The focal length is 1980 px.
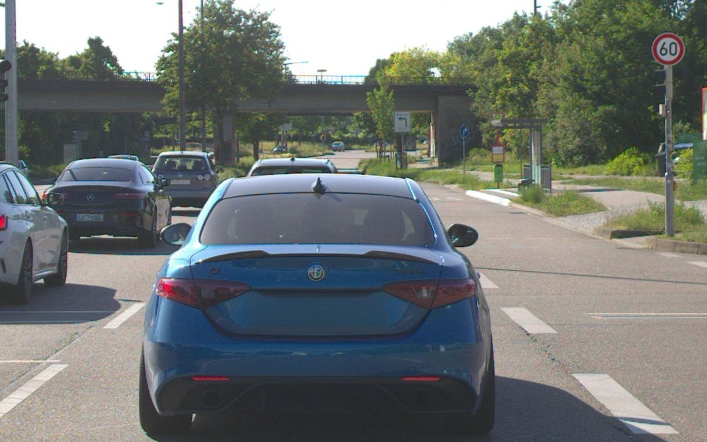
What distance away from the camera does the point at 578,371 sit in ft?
46.2

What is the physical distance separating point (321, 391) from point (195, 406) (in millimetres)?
631

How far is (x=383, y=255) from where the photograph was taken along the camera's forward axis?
31.7 ft

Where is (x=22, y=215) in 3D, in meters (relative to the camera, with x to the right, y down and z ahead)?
(-3.25, -0.06, 19.56)

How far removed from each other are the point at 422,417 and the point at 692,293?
41.4ft

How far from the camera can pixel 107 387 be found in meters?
13.0

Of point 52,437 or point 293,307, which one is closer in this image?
point 293,307

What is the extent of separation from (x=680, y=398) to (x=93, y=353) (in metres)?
4.78

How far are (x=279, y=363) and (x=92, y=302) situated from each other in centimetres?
1117

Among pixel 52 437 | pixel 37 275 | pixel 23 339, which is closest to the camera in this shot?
pixel 52 437

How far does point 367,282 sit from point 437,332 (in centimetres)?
42

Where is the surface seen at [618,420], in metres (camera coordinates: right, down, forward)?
(1.53, 1.14, 11.45)

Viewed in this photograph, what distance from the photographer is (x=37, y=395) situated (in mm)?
12582

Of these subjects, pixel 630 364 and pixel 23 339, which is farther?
pixel 23 339

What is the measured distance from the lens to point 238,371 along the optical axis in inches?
369

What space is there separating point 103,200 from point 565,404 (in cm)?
1935

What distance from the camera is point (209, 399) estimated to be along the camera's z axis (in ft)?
30.5

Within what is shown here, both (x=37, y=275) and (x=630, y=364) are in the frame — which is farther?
(x=37, y=275)

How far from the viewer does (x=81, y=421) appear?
11.5 metres

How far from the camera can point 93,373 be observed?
1382 cm

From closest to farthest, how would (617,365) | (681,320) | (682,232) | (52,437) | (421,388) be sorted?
(421,388)
(52,437)
(617,365)
(681,320)
(682,232)

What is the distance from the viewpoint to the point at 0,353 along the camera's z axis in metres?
15.2

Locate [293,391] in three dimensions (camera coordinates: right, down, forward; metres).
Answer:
(-0.28, 0.80, 9.36)
